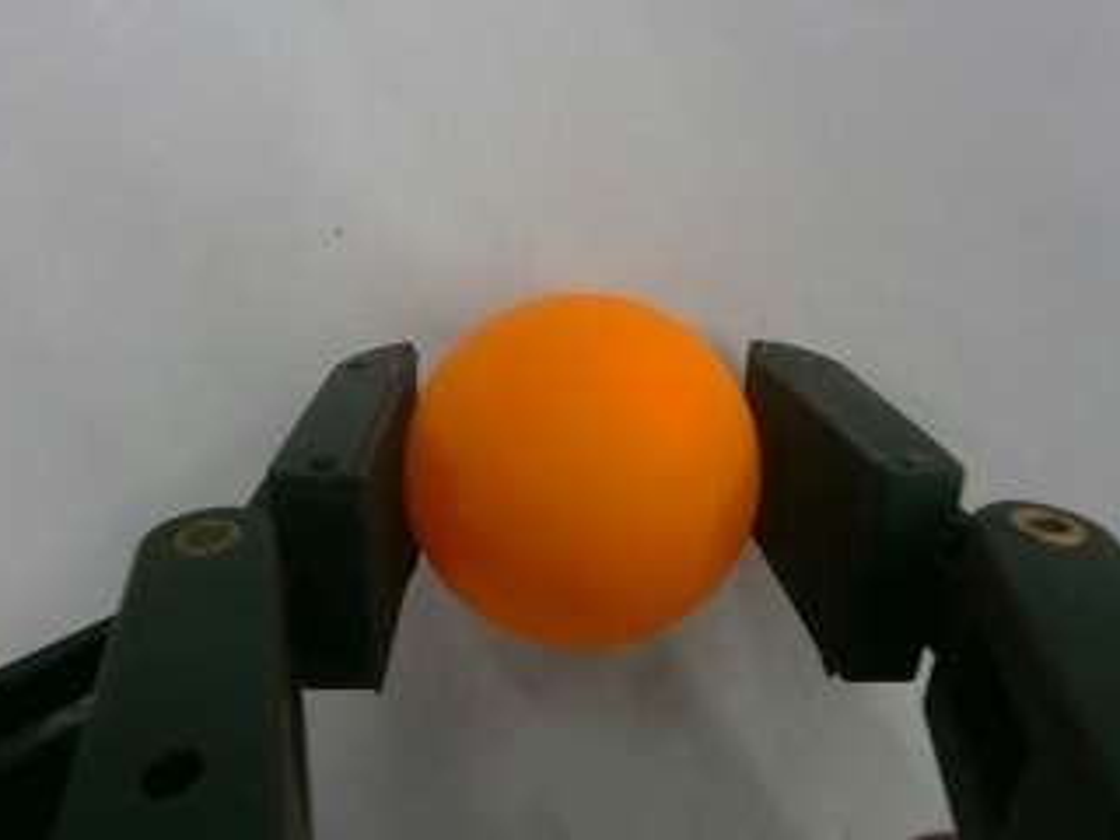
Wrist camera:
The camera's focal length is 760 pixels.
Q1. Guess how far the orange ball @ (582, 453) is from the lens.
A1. 76 millimeters

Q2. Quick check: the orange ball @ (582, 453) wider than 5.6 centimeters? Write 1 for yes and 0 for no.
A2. 0

